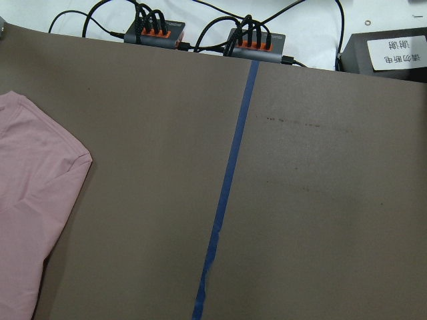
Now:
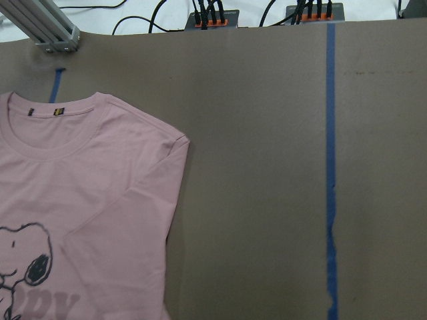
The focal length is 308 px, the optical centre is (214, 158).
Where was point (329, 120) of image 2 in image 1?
[230, 162]
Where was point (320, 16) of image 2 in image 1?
[260, 45]
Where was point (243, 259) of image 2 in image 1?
[117, 291]
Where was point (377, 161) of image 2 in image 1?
[265, 212]
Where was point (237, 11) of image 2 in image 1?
[182, 24]
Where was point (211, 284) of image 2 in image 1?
[81, 312]
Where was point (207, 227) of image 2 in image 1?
[90, 253]
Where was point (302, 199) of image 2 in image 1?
[187, 239]
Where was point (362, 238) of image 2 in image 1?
[234, 288]
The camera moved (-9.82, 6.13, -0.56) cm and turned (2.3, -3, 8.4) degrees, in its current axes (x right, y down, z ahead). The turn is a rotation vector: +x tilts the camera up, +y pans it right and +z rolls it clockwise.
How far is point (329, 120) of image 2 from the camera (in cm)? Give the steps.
In image 1: (230, 162)
Lens distortion: small
With the camera's turn undone = (230, 162) rotated by (-2.3, 3, -8.4) degrees = (248, 171)
Parallax in x = 248 − 329 = -81 px
Pixels from centre = 248 − 214 = 34 px
Depth = (focal length × move right − pixels from centre × move ahead) / parallax = (308 × (-9.82) − 34 × (-0.56)) / (-81) = (-3024.56 − (-19.04)) / (-81) = -3005.52 / (-81) = 37.1 cm
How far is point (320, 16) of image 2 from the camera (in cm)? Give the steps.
In image 1: (260, 45)
Lens distortion: small
With the camera's turn undone = (260, 45) rotated by (-2.3, 3, -8.4) degrees = (260, 51)
Parallax in x = 260 − 320 = -60 px
Pixels from centre = 260 − 214 = 46 px
Depth = (focal length × move right − pixels from centre × move ahead) / parallax = (308 × (-9.82) − 46 × (-0.56)) / (-60) = (-3024.56 − (-25.76)) / (-60) = -2998.8 / (-60) = 50.0 cm
